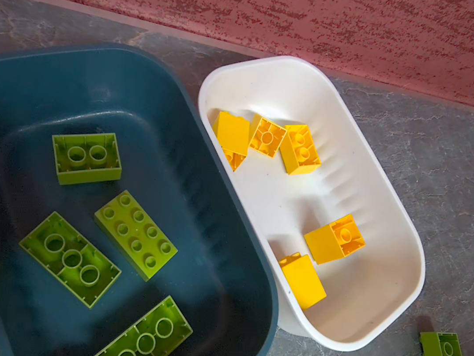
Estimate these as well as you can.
Thinking about their actual sizes, which is smaller, the dark teal plastic tub at (21, 97) or the lime square brick at (124, 222)?
Answer: The lime square brick.
Going from the long lime green brick at (139, 349) to the dark teal plastic tub at (21, 97), what are the camera-frame left/right, up/down and forward/back distances?
Answer: 9cm left, then 17cm up, then 1cm forward.
Is the dark teal plastic tub at (21, 97) to the right of the lime square brick at (124, 222) or to the left of it, in the image?
Answer: Left.
